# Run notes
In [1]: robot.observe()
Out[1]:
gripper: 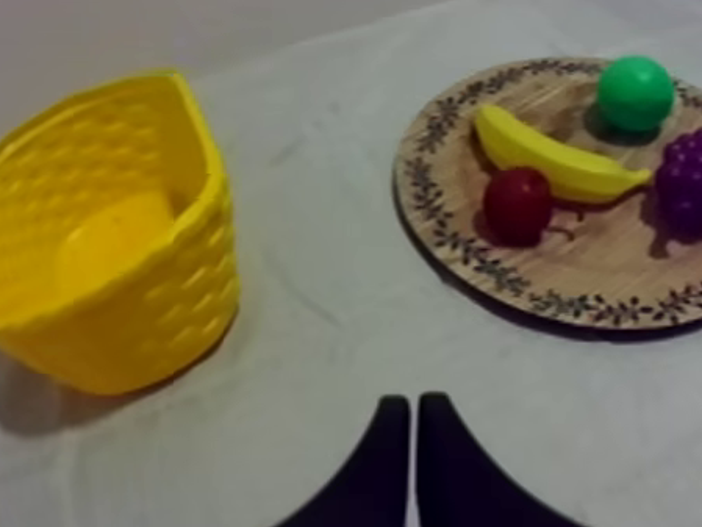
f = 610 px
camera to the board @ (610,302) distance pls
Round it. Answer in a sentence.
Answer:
The z-distance from the camera to the board @ (610,302) is 35 cm.
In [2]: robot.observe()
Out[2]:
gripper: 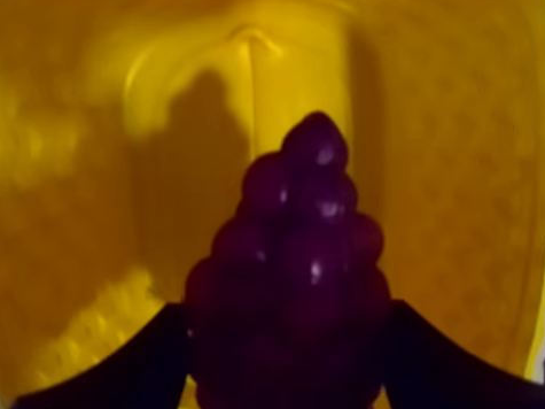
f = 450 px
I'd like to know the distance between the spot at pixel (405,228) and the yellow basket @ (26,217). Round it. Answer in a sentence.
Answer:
The vector from the spot at pixel (405,228) to the yellow basket @ (26,217) has a length of 16 cm.
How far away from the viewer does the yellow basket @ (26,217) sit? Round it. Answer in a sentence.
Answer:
The yellow basket @ (26,217) lies at roughly 14 cm from the camera.
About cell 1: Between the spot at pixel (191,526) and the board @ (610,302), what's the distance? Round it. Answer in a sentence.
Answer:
The actual distance between the spot at pixel (191,526) and the board @ (610,302) is close to 29 cm.
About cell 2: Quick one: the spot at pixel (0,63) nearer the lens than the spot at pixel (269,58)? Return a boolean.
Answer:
true
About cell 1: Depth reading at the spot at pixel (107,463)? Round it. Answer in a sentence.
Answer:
Relative to the camera, the spot at pixel (107,463) sits at a depth of 36 cm.
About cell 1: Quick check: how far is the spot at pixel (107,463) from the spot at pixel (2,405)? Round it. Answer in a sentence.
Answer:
The spot at pixel (107,463) and the spot at pixel (2,405) sit about 12 cm from each other.
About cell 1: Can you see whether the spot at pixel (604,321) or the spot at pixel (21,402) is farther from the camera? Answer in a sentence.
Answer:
Of the spot at pixel (604,321) and the spot at pixel (21,402), the more remote from the camera is the spot at pixel (21,402).
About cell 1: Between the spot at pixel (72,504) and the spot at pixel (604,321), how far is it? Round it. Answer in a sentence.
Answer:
The distance separating the spot at pixel (604,321) and the spot at pixel (72,504) is roughly 36 cm.
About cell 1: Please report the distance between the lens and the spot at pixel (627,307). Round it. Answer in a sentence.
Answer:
The spot at pixel (627,307) has a depth from the camera of 35 cm.
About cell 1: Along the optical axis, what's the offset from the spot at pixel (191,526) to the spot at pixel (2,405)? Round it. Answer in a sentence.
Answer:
The distance from the camera to the spot at pixel (2,405) exceeds that to the spot at pixel (191,526) by 8 cm.
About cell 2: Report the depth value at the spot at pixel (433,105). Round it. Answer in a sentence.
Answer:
The camera sees the spot at pixel (433,105) at a depth of 17 cm.
